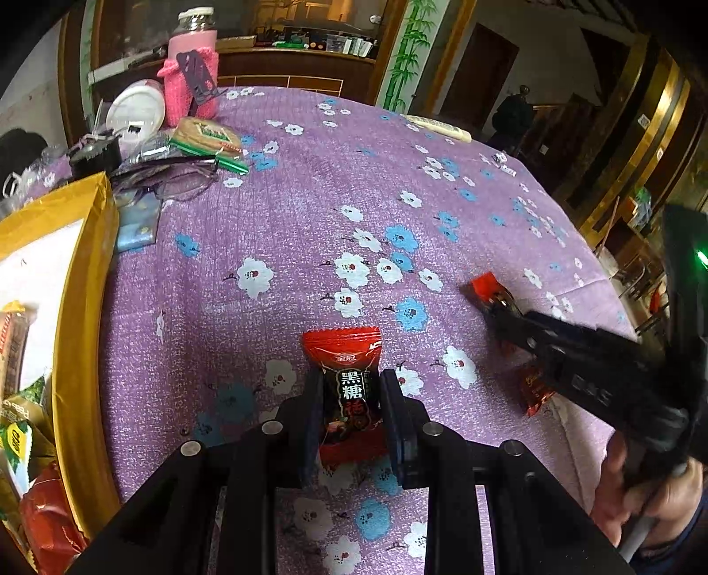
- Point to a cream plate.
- I don't see the cream plate anywhere in the frame.
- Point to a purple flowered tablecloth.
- (309, 199)
